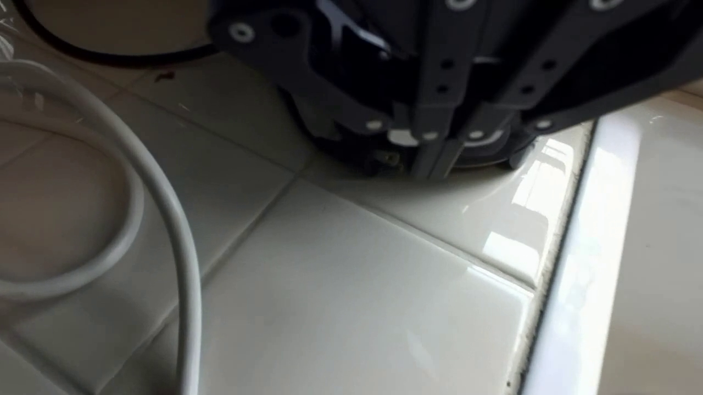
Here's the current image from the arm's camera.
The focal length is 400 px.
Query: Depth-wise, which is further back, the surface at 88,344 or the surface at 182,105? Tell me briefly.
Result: My answer is the surface at 182,105.
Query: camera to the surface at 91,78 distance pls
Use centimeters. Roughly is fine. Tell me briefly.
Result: Close to 22 cm.
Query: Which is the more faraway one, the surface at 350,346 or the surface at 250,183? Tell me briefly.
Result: The surface at 250,183 is deeper.
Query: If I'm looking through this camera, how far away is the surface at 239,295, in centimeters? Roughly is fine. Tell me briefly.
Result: 16 cm.
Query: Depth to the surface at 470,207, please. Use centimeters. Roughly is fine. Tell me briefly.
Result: Approximately 19 cm.
